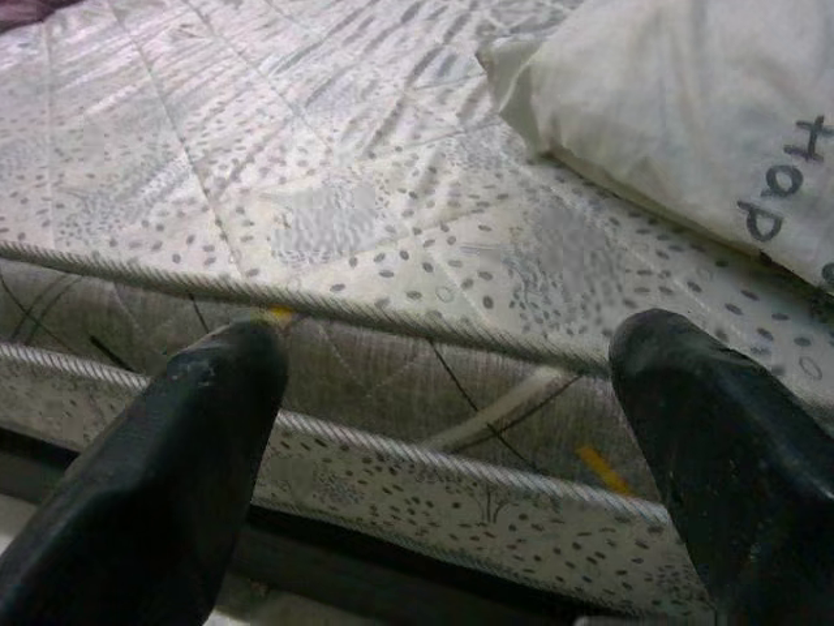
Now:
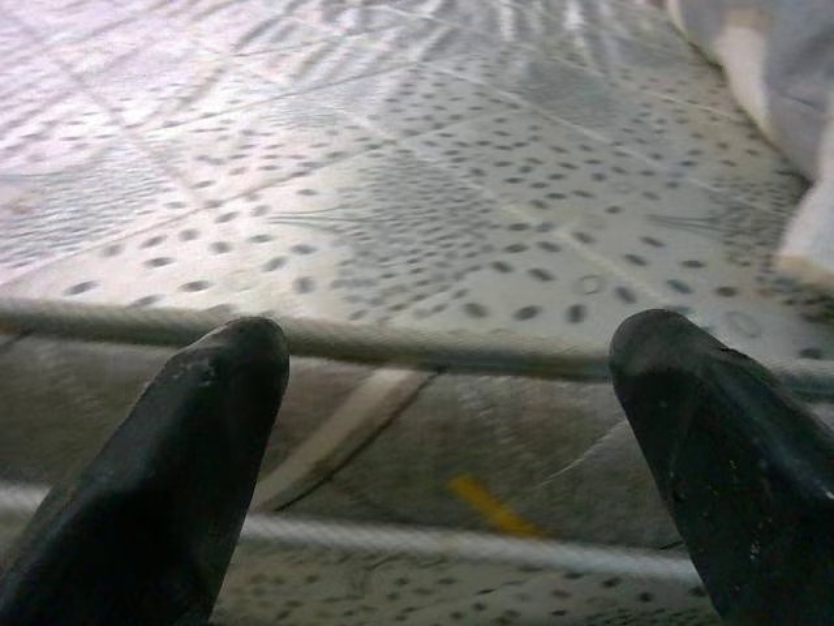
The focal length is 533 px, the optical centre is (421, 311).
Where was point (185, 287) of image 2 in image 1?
[407, 295]
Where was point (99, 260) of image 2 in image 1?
[346, 268]
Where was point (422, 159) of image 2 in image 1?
[570, 206]
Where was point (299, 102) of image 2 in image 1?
[467, 142]
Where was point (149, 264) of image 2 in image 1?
[380, 274]
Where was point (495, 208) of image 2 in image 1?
[627, 254]
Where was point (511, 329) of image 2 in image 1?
hidden
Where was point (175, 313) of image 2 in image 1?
[403, 313]
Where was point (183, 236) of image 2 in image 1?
[399, 255]
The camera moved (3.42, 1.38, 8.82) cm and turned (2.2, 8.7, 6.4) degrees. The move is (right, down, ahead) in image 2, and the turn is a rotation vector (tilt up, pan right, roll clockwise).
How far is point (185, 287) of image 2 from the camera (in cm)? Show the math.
In image 1: (407, 295)
Lens distortion: small
Corrected for the turn = (407, 295) rotated by (-2.2, -8.7, -6.4) degrees = (325, 322)
Parallax in x = 325 - 185 = 140 px
Pixels from centre = 325 - 421 = -96 px
Depth = (focal length * move right - pixels from centre * move ahead) / parallax = (533 * 3.42 - (-96) * 8.82) / 140 = (1822.86 - (-846.72)) / 140 = 2669.58 / 140 = 19.1 cm
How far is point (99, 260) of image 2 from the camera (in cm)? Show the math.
In image 1: (346, 268)
Lens distortion: small
Corrected for the turn = (346, 268) rotated by (-2.2, -8.7, -6.4) degrees = (258, 301)
Parallax in x = 258 - 99 = 159 px
Pixels from centre = 258 - 421 = -163 px
Depth = (focal length * move right - pixels from centre * move ahead) / parallax = (533 * 3.42 - (-163) * 8.82) / 159 = (1822.86 - (-1437.66)) / 159 = 3260.52 / 159 = 20.5 cm
